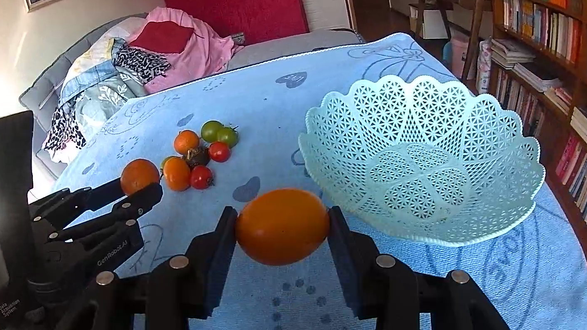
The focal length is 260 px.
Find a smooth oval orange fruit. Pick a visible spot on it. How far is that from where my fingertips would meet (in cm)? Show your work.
Where the fingertips would meet: at (281, 220), depth ≈ 12.9 cm
Smooth oval orange fruit: at (283, 226), depth ≈ 10.5 cm
Forward = object depth − fingertip depth = 10.5 − 12.9 = -2.4 cm
Right of the fingertips ≈ 0.1 cm
Down from the fingertips ≈ -0.4 cm
Total distance = √(forward² + right² + down²) = √((-2.4)² + 0.1² + (-0.4)²) = 2.4 cm
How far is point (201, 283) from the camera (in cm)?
6.9
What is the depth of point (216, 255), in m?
0.083
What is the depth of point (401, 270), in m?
0.069
